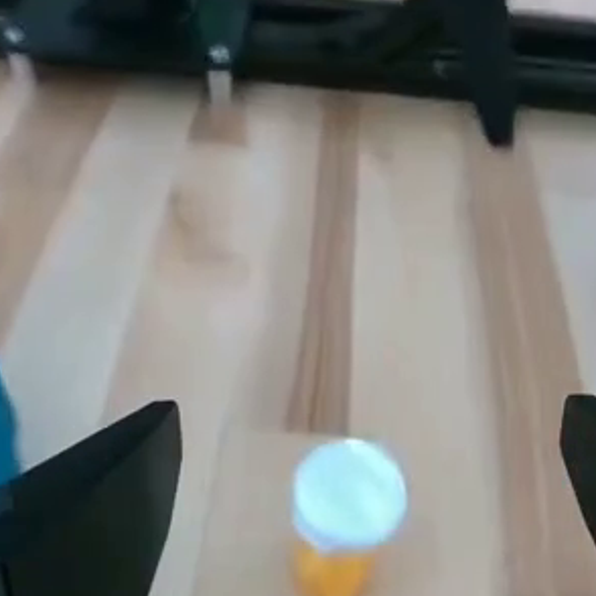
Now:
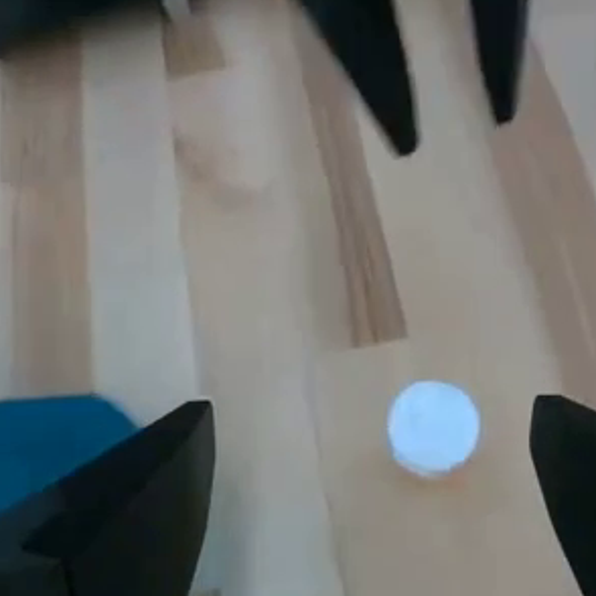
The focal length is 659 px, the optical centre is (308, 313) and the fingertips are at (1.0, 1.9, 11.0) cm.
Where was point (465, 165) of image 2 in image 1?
[451, 292]
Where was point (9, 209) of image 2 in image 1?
out of view
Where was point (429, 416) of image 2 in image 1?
[354, 475]
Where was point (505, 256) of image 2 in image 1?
[472, 385]
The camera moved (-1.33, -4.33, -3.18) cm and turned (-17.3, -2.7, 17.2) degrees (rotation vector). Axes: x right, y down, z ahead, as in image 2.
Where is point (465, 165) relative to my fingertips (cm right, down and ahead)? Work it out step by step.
Match in image 1: (451, 292)
Lens distortion: small
Corrected for the turn = (451, 292) rotated by (17.3, 2.7, -17.2) degrees = (450, 35)
Parallax in y = 35 - 165 = -130 px
Pixels from centre = 35 - 313 = -278 px
Depth = (focal length * move down - pixels from centre * move ahead) / parallax = (659 * (-4.33) - (-278) * (-3.18)) / (-130) = (-2853.47 - 884.04) / (-130) = -3737.51 / (-130) = 28.8 cm
Right of the camera = (x - centre x) * depth / focal length = (465 - 308) * 28.8 / 659 = 6.9 cm
Down from the camera = (y - centre y) * depth / focal length = (165 - 313) * 28.8 / 659 = -6.5 cm
Offset = (right, down, depth) - fingertips = (6.9, -6.5, 28.8) - (1.0, 1.9, 11.0) = (5.9, -8.4, 17.8) cm
Between the fingers? no
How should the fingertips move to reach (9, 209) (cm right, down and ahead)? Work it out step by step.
Match in image 1: out of view, so can't triangulate
Depth by eye: about 31.1 cm
Right of the camera = (x - centre x) * depth / focal length = (9 - 308) * 31.1 / 659 = -14.1 cm
Down from the camera = (y - centre y) * depth / focal length = (209 - 313) * 31.1 / 659 = -4.9 cm
Offset = (right, down, depth) - fingertips = (-14.1, -4.9, 31.1) - (1.0, 1.9, 11.0) = (-15.1, -6.8, 20.1) cm
Between the fingers? no
